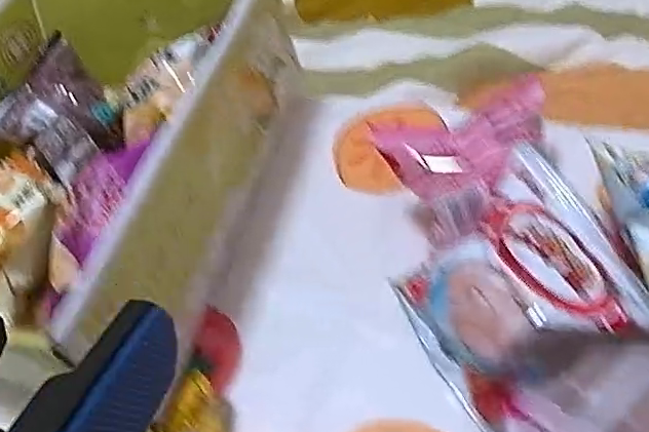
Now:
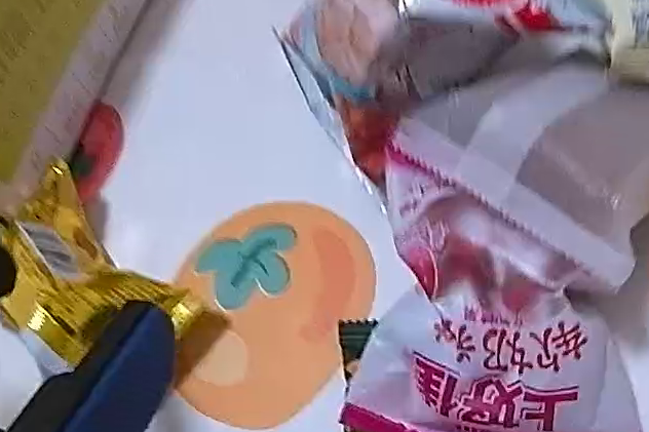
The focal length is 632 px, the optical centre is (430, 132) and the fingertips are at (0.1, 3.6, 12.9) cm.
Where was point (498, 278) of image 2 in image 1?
out of view
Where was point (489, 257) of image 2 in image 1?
out of view
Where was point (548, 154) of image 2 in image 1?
[629, 423]
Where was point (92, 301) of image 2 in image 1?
out of view
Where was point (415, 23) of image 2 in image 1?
[542, 331]
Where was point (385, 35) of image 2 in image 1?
[517, 334]
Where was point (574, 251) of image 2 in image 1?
out of view
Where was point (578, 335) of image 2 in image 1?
out of view
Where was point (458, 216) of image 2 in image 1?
out of view
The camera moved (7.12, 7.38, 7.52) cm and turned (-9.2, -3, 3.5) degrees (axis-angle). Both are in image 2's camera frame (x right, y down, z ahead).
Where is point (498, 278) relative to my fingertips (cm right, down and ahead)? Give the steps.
Same point in image 1: out of view, so can't triangulate
Depth by eye ≈ 17.9 cm
Right of the camera = (x − centre x) × depth / focal length = (498 − 430) × 17.9 / 632 = 1.9 cm
Down from the camera = (y − centre y) × depth / focal length = (278 − 132) × 17.9 / 632 = 4.1 cm
Offset = (right, down, depth) − fingertips = (1.9, 4.1, 17.9) − (0.1, 3.6, 12.9) = (1.8, 0.5, 5.0) cm
Between the fingers? no
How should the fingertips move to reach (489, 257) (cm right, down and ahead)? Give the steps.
Same point in image 1: out of view, so can't triangulate
Depth by eye ≈ 18.1 cm
Right of the camera = (x − centre x) × depth / focal length = (489 − 430) × 18.1 / 632 = 1.7 cm
Down from the camera = (y − centre y) × depth / focal length = (257 − 132) × 18.1 / 632 = 3.6 cm
Offset = (right, down, depth) − fingertips = (1.7, 3.6, 18.1) − (0.1, 3.6, 12.9) = (1.6, 0.0, 5.2) cm
Between the fingers? no
